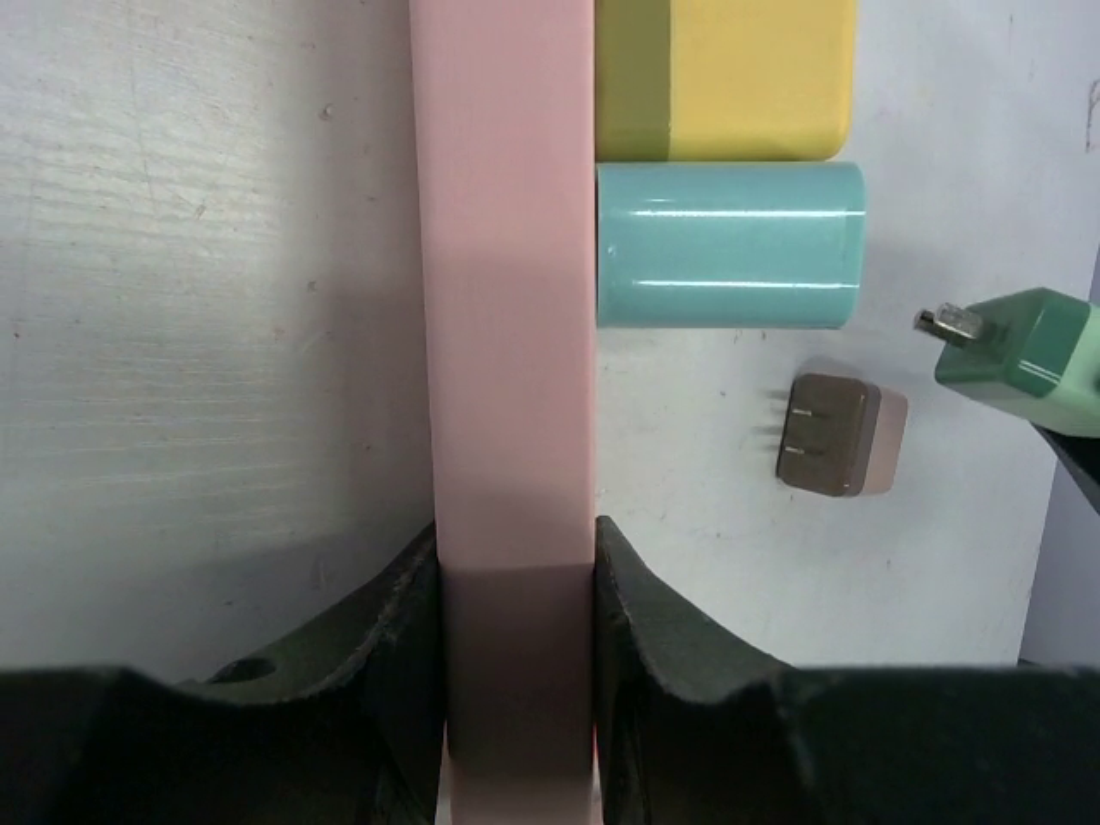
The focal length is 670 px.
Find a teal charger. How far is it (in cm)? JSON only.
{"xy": [708, 244], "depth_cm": 11.1}
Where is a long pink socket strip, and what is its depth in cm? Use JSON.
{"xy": [502, 67], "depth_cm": 9.8}
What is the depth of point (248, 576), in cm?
12.4
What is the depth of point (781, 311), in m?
0.116
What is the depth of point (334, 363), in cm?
12.8
